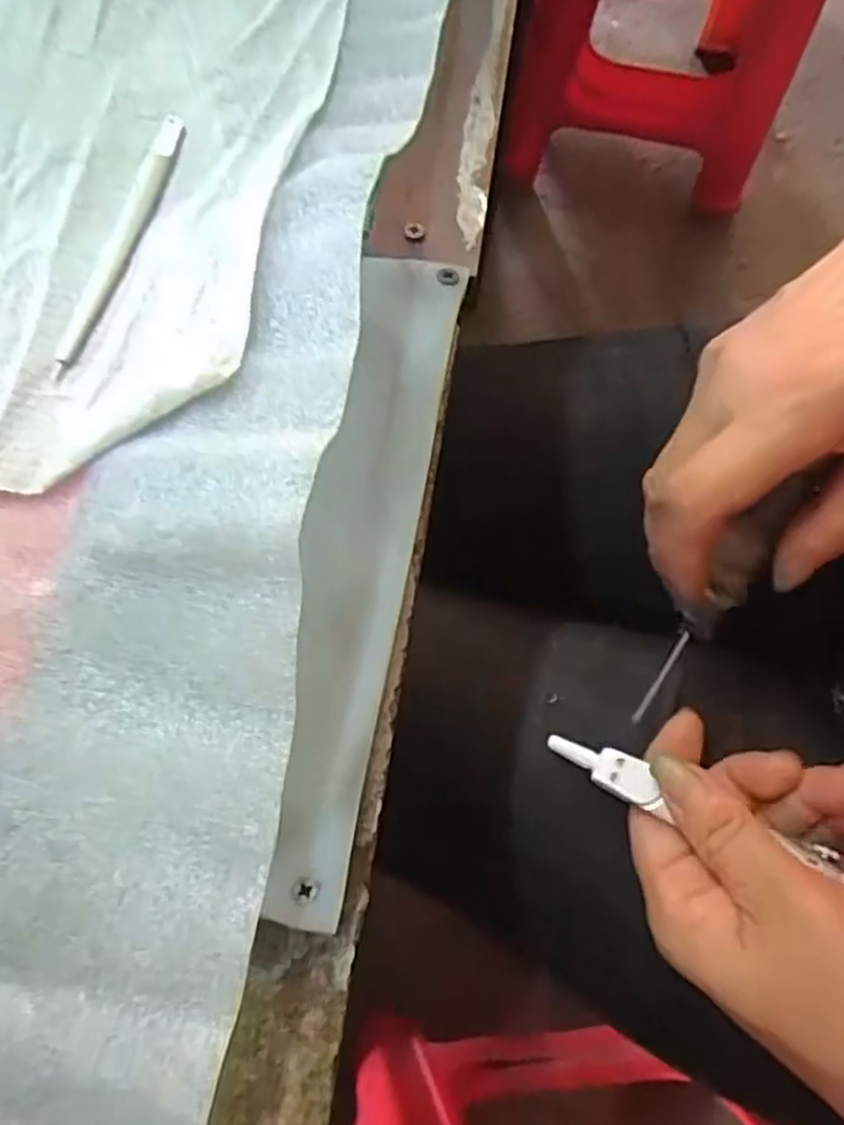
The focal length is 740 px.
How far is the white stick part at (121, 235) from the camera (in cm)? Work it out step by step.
Opposite edges: (178, 118), (57, 380)
Physical span: about 9.7 cm
Apparent span = sqrt((178 - 57)^2 + (380 - 118)^2) = 289 px
Distance from the camera = focal length * physical span / apparent span = 740 * 9.7 / 289 = 24.8 cm
